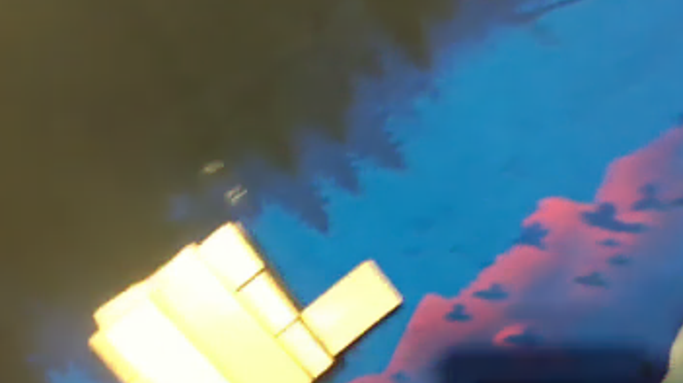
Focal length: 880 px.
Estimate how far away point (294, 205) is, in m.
0.439
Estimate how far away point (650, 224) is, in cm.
44.0
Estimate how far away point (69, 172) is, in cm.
43.7
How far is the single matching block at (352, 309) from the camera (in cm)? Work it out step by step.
Physical size: about 2.6 cm
Opposite edges: (333, 285), (368, 329)
Apparent size = sqrt((368 - 333)^2 + (329 - 285)^2) = 56 px
Distance = focal length * physical size / apparent size = 880 * 2.6 / 56 = 40.9 cm
